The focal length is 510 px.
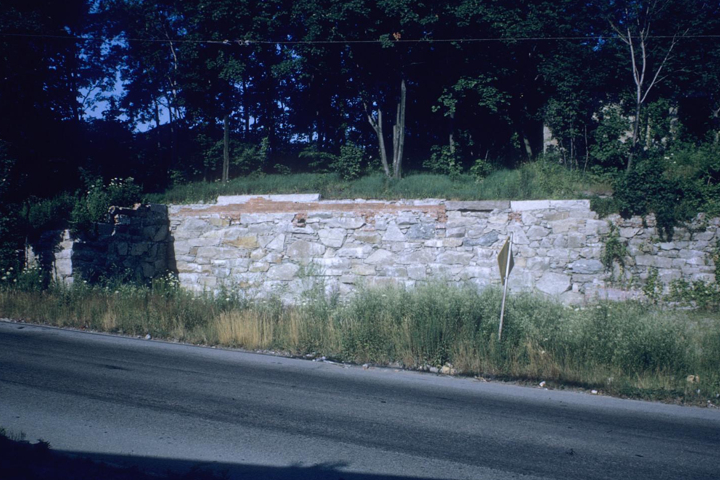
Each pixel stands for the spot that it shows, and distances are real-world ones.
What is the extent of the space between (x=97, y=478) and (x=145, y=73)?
91.4 ft

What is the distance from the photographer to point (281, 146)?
86.4 feet

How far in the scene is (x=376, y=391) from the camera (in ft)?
24.5

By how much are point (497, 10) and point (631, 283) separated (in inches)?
520

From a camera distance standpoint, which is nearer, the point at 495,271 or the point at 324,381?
the point at 324,381

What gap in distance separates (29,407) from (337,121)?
848 inches

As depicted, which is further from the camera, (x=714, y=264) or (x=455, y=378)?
(x=714, y=264)

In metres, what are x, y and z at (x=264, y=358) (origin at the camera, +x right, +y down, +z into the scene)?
(-1.79, 2.25, 9.57)

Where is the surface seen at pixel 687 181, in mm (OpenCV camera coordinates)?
(9190, -1648, 13928)

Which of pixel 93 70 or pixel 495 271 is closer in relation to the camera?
pixel 495 271

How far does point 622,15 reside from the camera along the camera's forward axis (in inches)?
714

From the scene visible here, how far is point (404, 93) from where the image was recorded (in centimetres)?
2042

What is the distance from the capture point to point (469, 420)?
6.22 metres

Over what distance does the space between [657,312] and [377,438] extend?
8592mm

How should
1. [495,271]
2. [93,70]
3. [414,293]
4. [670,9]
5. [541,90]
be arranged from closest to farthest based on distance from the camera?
[414,293] → [495,271] → [670,9] → [541,90] → [93,70]

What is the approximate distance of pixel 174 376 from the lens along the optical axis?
793 cm

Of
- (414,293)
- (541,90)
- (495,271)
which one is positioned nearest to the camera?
(414,293)

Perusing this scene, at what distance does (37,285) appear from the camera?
46.7 ft

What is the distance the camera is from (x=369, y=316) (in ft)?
35.2

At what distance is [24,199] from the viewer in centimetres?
1659

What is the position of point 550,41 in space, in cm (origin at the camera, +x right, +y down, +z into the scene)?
(825, -857, 2191)

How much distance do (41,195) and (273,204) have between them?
956cm

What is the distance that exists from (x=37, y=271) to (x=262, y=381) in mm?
10369
